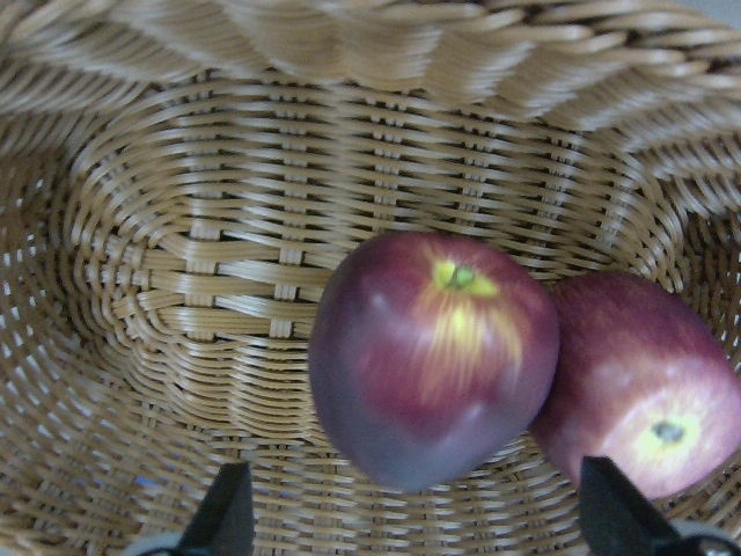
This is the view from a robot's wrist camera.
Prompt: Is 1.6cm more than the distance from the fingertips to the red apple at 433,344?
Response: no

